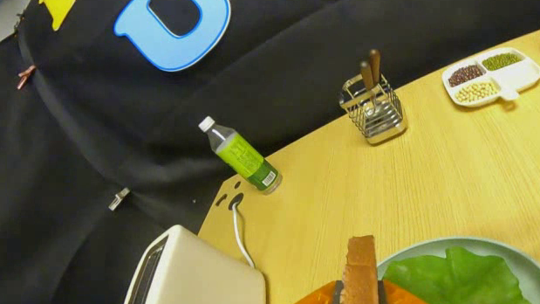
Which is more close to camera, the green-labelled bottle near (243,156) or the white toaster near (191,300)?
the white toaster
